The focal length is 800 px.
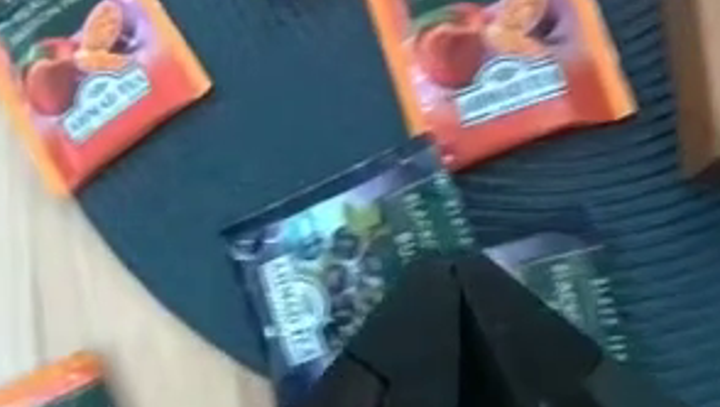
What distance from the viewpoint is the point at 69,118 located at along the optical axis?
27.2 centimetres

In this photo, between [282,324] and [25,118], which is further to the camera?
[25,118]

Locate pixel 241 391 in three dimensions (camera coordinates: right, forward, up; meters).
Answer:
(-0.036, 0.250, -0.057)

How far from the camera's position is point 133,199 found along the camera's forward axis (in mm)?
264

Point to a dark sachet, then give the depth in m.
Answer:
(331, 261), 0.244 m

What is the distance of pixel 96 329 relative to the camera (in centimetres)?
26.3

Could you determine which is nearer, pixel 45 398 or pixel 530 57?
pixel 530 57

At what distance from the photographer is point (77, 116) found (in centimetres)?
27.1

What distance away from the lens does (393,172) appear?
0.800 ft

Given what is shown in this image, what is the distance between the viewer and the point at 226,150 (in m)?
0.26

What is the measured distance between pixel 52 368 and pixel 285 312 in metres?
0.08

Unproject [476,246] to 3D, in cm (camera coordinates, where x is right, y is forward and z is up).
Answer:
(3.5, 23.7, -1.2)

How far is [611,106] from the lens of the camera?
231mm

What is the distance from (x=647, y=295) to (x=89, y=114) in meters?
0.19

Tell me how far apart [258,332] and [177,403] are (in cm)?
3.6

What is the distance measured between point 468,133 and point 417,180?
0.068 ft

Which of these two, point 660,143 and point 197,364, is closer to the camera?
point 660,143

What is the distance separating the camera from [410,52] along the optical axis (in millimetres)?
247
